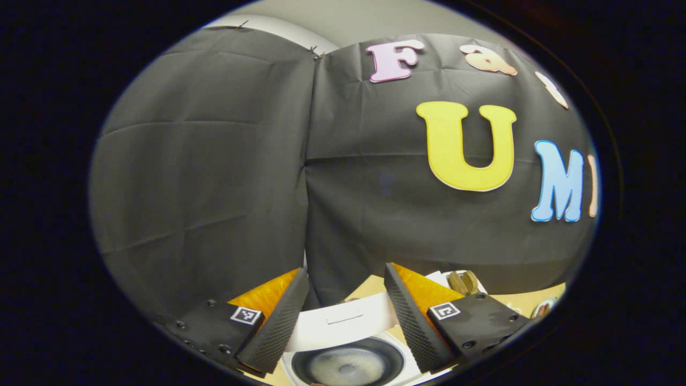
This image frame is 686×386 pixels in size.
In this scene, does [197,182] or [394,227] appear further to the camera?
[394,227]

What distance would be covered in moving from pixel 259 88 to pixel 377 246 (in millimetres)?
849

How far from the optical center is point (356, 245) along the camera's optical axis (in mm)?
669

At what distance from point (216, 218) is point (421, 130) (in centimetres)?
73.8

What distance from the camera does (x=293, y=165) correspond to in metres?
0.709

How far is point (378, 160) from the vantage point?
576 millimetres

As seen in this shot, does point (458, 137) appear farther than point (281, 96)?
No

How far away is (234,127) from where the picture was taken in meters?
0.456

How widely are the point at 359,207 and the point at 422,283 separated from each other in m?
0.538

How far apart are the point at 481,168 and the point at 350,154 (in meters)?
0.462

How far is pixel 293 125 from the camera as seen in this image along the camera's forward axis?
67.8 cm

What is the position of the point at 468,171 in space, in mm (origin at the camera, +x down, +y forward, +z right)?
(-80, 407, 371)

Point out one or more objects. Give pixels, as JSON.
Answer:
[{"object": "open rice cooker", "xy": [349, 343]}]

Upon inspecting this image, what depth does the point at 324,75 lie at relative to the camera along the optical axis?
0.678m

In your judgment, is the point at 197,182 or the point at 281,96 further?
the point at 281,96

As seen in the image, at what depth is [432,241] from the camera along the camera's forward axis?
0.500 metres

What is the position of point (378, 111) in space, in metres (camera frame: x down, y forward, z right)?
(-0.350, 0.553, 0.128)

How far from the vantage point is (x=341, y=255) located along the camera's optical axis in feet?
2.372
